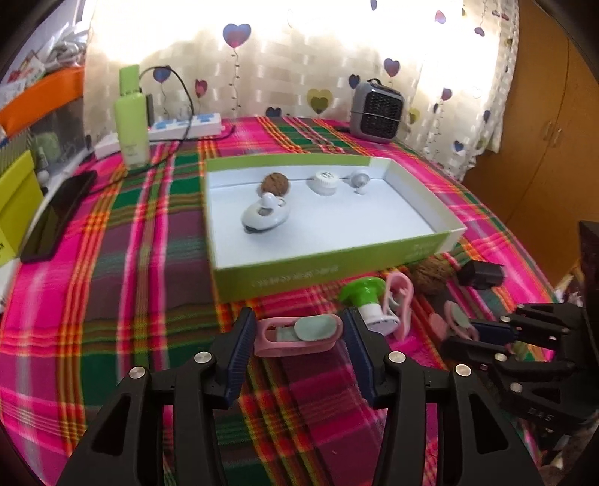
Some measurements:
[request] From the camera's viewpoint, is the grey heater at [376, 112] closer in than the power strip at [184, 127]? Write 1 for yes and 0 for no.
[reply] 0
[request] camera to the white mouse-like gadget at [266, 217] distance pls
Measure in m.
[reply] 0.178m.
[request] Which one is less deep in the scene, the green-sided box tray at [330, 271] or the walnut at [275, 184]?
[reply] The green-sided box tray.
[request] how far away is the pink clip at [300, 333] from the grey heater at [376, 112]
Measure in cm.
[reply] 45.7cm.
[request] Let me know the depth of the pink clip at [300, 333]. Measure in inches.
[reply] 4.5in.
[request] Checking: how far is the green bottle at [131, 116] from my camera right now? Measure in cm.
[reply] 19.8cm.
